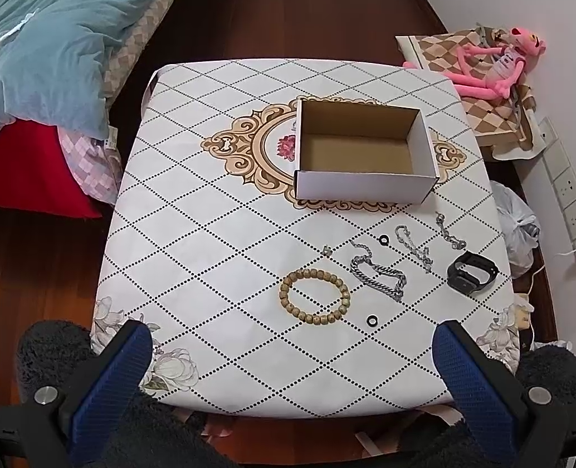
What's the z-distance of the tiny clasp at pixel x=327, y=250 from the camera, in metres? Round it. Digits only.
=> 0.42
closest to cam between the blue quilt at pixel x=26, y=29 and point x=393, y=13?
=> blue quilt at pixel x=26, y=29
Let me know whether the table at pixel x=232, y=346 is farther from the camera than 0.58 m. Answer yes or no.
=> No
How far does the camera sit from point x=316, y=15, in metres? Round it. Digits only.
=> 1.38
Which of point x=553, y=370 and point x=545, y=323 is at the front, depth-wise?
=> point x=553, y=370
